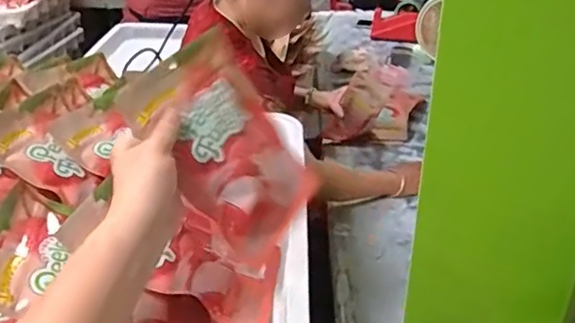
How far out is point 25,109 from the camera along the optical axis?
633 millimetres

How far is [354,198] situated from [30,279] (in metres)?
0.721

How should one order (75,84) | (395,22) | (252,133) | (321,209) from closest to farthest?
1. (252,133)
2. (75,84)
3. (321,209)
4. (395,22)

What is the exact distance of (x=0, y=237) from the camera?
1.605 ft

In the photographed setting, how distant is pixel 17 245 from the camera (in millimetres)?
497

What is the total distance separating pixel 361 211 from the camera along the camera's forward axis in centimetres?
107.8

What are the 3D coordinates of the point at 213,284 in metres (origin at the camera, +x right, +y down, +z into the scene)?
(-0.073, 0.122, 0.555)

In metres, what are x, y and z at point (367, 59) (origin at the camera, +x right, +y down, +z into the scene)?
(0.238, -0.304, 1.675)

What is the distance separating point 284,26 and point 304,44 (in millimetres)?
459

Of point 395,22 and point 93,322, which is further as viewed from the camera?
point 395,22

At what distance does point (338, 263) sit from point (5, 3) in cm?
168.9

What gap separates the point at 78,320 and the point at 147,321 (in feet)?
0.363

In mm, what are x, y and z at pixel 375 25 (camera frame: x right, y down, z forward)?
(309, -479, 1965)

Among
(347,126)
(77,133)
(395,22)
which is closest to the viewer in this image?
(77,133)

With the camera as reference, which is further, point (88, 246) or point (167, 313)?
point (167, 313)

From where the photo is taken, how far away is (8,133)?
1.948ft

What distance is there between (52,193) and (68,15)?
210.7 centimetres

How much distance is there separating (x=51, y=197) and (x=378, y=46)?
1534 mm

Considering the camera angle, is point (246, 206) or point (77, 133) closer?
point (246, 206)

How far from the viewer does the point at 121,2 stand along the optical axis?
2.352m

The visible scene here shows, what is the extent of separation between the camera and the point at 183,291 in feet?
1.759

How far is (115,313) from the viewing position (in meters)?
0.416

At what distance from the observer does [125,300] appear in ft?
1.382
